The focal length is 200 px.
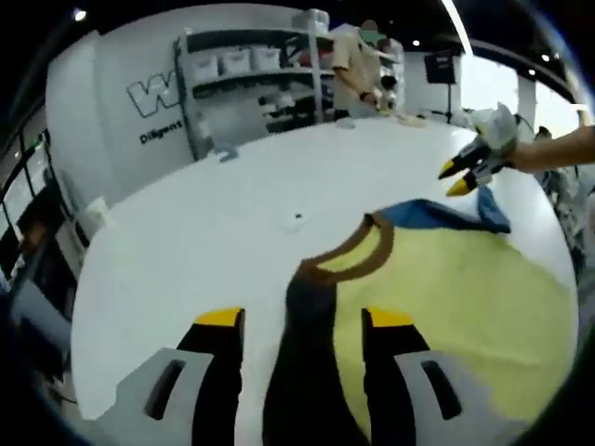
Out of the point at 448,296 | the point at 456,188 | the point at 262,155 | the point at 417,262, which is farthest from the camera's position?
the point at 262,155

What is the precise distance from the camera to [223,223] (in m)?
0.318

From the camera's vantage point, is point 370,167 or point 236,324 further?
point 370,167

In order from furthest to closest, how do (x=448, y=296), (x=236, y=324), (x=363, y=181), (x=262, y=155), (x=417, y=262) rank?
(x=262, y=155)
(x=363, y=181)
(x=417, y=262)
(x=448, y=296)
(x=236, y=324)

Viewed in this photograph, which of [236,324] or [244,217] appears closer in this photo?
[236,324]

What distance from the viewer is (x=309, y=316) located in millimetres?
165

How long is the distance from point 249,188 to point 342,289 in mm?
312

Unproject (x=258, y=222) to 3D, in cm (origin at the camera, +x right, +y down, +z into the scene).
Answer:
(-6.8, -0.1, 30.9)

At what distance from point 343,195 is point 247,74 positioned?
190.0 centimetres

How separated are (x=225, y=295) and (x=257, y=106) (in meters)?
1.686

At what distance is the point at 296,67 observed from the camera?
189.2 centimetres

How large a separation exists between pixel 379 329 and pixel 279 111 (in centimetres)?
243.8

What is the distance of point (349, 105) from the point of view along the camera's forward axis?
3.975ft

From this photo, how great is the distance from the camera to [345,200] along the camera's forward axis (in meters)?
0.337

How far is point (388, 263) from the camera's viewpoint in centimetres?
21.1

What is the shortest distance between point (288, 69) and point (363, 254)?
2.250 meters

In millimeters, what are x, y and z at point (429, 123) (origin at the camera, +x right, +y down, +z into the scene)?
(1031, -810, 1207)

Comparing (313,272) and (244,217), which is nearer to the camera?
(313,272)

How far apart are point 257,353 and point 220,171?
0.516 metres

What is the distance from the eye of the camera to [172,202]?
420mm

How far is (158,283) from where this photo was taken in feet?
0.711

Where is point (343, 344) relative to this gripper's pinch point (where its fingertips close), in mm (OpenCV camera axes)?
(38, 53, 20)

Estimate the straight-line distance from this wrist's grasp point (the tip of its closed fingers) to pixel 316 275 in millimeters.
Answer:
87

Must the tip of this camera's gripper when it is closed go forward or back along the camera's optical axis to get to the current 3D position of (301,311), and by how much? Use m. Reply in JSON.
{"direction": "forward", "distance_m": 0.044}

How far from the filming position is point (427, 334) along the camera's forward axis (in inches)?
5.14

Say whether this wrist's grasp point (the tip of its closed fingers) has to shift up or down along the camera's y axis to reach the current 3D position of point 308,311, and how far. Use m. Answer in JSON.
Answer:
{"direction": "down", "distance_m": 0.031}

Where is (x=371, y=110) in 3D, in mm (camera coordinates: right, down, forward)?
(531, -861, 1265)
